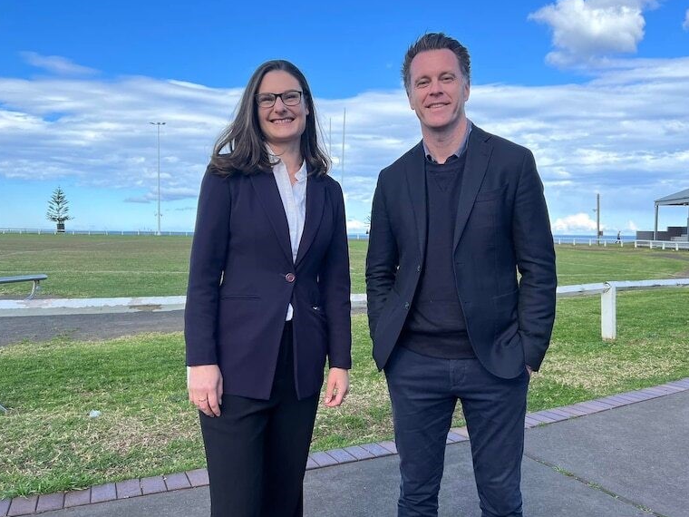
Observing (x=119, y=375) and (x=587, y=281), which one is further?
(x=587, y=281)

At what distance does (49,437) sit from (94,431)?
28 centimetres

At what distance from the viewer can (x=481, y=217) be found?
7.84 ft

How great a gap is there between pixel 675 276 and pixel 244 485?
2238 centimetres

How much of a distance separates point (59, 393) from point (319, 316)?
392cm

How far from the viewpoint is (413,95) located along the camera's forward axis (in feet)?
8.28

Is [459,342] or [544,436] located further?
[544,436]

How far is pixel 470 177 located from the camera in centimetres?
242

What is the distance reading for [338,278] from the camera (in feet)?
8.25

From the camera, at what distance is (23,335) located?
28.2 feet

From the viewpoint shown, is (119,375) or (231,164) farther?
(119,375)

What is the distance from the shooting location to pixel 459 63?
2.46 metres

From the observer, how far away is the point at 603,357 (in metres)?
6.95

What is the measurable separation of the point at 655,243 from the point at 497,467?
50.3 meters

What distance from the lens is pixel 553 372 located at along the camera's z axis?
6.24 metres

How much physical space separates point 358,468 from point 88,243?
46.4 metres

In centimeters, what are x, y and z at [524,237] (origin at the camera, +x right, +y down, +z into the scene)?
(70, -8, 242)

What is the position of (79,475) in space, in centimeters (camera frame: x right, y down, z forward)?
(-149, 122, 356)

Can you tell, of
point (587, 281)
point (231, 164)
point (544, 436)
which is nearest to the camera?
point (231, 164)

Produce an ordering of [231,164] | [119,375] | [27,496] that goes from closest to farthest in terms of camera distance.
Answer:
[231,164] → [27,496] → [119,375]

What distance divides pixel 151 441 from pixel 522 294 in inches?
111

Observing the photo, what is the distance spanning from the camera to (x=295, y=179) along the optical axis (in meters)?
2.44

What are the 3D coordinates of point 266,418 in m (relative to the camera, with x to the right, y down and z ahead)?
(-0.29, 0.58, 2.29)
